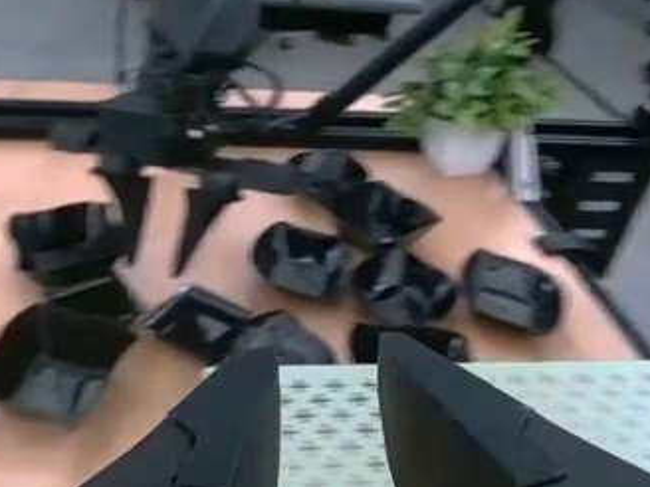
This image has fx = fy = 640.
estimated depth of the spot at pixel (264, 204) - 65.1 cm
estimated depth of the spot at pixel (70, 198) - 61.2 cm
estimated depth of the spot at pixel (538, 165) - 84.9 cm
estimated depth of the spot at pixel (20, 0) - 375.3 cm
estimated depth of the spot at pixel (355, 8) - 112.4 cm
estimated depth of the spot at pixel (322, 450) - 24.6 cm
